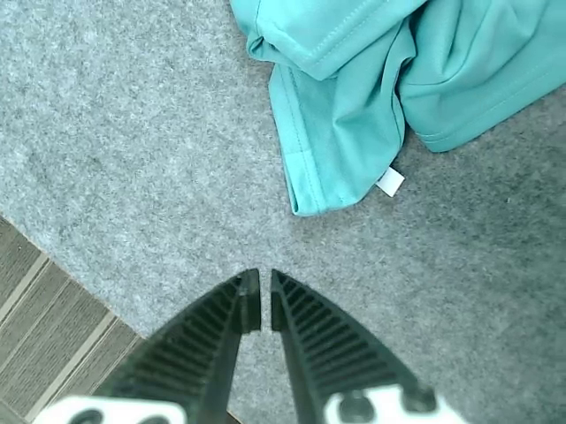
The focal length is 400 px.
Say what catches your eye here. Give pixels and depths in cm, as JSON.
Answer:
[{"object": "teal shirt", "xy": [371, 79], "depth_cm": 21.2}]

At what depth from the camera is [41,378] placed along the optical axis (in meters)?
1.113

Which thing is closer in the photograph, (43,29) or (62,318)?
(43,29)

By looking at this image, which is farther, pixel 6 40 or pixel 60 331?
pixel 60 331

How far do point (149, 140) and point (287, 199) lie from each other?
0.100 m

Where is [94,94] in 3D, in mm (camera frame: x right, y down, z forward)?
(-125, -79, 267)

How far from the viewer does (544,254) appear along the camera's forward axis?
241 mm

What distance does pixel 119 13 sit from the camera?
258mm

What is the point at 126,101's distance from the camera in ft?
0.867

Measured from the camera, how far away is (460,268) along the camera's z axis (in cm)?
24.9

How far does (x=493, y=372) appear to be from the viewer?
0.252m

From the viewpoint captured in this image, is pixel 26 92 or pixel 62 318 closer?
pixel 26 92

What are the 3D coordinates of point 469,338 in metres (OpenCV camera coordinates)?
(0.118, 0.079, 0.252)

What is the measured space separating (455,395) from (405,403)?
0.722 feet

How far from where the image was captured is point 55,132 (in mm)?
273

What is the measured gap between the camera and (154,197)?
27.0 cm

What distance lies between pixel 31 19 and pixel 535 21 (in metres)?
0.307

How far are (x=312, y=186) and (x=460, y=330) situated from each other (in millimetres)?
131
